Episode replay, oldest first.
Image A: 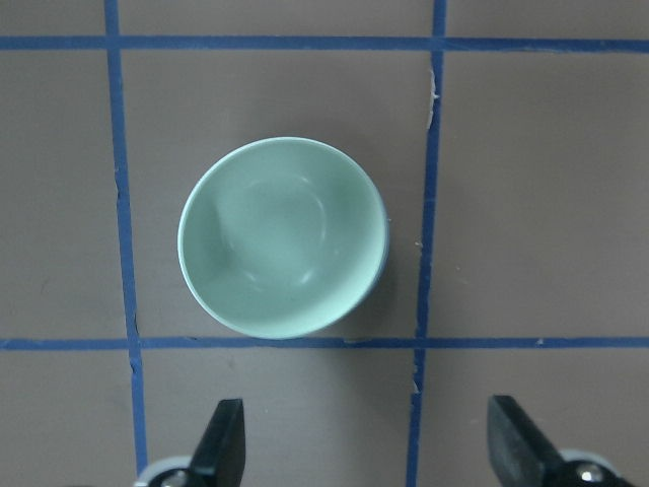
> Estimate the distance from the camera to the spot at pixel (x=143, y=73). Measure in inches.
14.0 inches
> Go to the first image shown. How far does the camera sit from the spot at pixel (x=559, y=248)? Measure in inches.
15.1 inches
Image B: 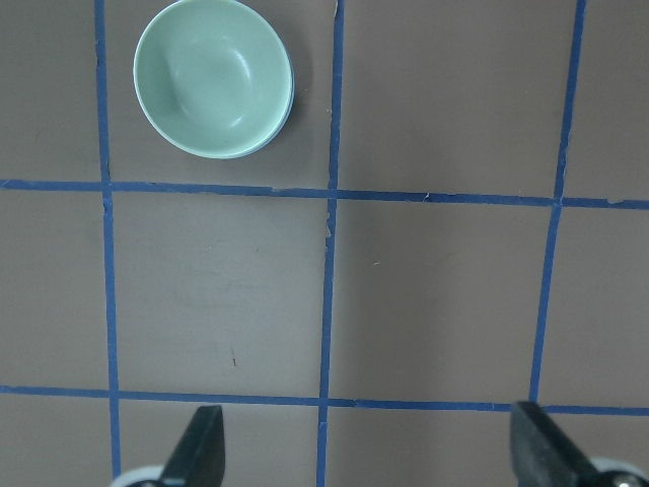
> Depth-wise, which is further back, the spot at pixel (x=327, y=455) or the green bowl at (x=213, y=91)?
The spot at pixel (x=327, y=455)
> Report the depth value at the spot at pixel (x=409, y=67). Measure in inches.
18.9 inches
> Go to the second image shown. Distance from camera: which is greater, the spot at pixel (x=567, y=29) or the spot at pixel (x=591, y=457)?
The spot at pixel (x=591, y=457)
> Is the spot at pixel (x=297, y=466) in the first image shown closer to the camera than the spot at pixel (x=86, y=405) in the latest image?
Yes
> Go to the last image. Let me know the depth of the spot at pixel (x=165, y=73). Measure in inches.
17.6 inches
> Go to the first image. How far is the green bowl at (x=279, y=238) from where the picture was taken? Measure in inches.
14.4 inches
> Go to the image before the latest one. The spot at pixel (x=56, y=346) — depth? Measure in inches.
15.5 inches
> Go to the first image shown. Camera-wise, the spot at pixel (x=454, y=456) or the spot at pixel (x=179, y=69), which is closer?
The spot at pixel (x=179, y=69)
